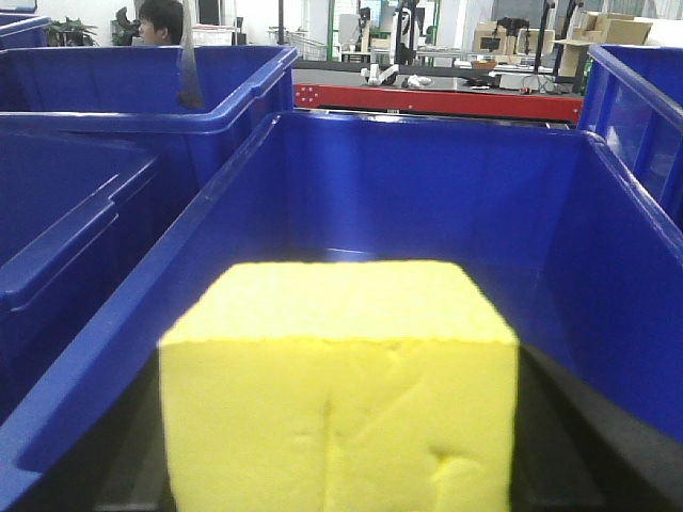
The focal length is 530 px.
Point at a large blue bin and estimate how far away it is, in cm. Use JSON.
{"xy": [22, 31], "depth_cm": 96.6}
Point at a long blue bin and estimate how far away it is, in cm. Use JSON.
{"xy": [546, 219], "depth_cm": 59.1}
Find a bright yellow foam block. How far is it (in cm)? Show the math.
Pixel: (328, 386)
Endpoints: (161, 386), (515, 386)
Span in the image = 515 − 161 = 354 px
True span ≈ 5.5 cm
Depth = focal length × true span ÷ span in the image = 530 × 5.5 ÷ 354 = 8.2 cm
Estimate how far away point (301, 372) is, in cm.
7.7
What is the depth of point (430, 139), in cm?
57.0
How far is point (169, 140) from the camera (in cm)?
50.0
